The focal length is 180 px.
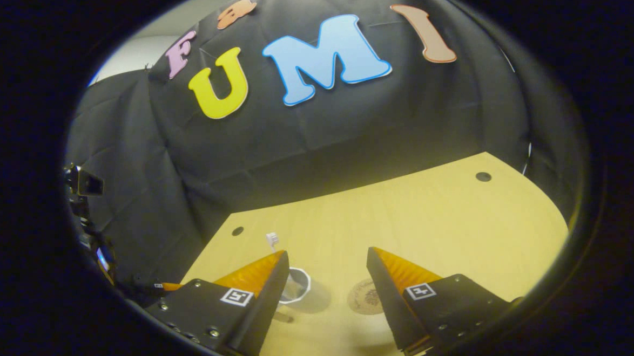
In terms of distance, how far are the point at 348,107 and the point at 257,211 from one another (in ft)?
1.941

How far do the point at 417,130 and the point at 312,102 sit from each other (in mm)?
350

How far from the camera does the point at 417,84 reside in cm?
39.9

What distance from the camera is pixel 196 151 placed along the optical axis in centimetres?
66.7

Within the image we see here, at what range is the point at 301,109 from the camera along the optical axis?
1.700 ft

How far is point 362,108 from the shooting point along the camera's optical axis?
480 mm

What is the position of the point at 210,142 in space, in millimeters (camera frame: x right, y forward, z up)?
(-458, 632, 171)

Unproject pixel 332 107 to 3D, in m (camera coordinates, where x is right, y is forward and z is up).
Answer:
(0.046, 0.496, 0.249)

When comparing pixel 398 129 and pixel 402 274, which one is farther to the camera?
pixel 398 129

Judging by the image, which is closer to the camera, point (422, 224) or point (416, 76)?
point (422, 224)

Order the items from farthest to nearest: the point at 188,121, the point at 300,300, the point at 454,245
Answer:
the point at 188,121
the point at 454,245
the point at 300,300

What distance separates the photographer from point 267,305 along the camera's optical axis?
75 millimetres

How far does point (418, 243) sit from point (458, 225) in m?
0.106

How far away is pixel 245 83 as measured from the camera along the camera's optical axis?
0.492 metres

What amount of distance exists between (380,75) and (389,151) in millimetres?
280

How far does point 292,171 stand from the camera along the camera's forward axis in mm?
637

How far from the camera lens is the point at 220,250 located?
1.661ft

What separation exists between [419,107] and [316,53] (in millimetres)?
376

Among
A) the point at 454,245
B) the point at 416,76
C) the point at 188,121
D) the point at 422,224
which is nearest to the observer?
the point at 454,245

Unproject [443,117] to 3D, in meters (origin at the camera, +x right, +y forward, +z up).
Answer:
(0.416, 0.434, 0.228)

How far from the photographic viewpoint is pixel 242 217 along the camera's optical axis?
0.711m

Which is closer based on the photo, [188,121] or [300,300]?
[300,300]

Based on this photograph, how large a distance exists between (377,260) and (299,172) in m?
0.535
